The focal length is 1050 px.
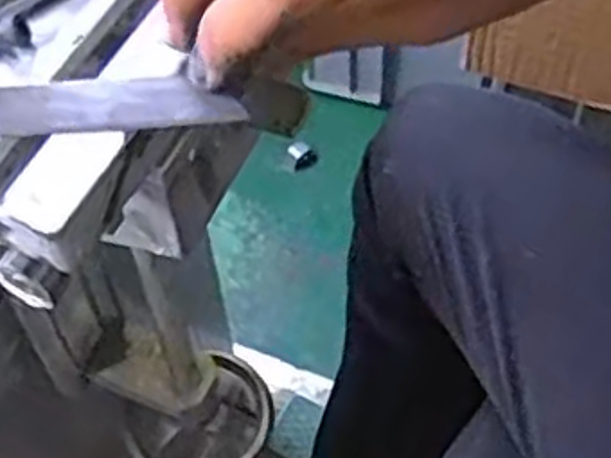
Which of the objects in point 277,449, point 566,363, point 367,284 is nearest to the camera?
point 566,363

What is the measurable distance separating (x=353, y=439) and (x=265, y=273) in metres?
0.518

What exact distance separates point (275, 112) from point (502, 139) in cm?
30.7

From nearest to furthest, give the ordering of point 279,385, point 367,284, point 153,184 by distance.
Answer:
point 153,184, point 367,284, point 279,385

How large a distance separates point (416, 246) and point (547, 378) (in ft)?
0.418

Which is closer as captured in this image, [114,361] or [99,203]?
[99,203]

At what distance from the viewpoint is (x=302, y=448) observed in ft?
3.219

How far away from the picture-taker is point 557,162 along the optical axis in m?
0.623

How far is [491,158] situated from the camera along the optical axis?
63.0 cm

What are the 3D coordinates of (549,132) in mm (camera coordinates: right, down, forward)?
(148, -59, 643)

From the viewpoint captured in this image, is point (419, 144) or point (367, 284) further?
point (367, 284)

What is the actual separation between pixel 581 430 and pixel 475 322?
92mm

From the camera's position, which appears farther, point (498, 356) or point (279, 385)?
point (279, 385)

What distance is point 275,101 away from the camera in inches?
14.09

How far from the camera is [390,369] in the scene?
0.753 m

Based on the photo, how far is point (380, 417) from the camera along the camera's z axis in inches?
30.50

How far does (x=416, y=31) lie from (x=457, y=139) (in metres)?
0.349

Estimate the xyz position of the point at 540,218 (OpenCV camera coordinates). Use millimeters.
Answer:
(135, -6, 607)

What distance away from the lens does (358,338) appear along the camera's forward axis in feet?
2.466

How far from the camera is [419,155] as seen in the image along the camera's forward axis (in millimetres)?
648

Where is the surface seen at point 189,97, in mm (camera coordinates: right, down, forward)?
(-31, -35, 284)

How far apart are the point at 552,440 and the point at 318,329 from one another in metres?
0.731

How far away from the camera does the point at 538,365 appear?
0.568 metres
